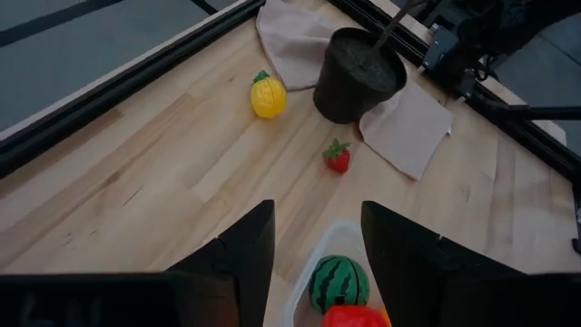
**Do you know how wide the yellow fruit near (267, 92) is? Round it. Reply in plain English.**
To fit around the yellow fruit near (267, 92), the fingers should spread 5 cm.

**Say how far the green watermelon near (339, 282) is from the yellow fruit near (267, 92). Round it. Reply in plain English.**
The actual distance between the green watermelon near (339, 282) and the yellow fruit near (267, 92) is close to 24 cm.

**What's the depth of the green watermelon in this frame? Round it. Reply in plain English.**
Measured from the camera, the green watermelon is 27 cm away.

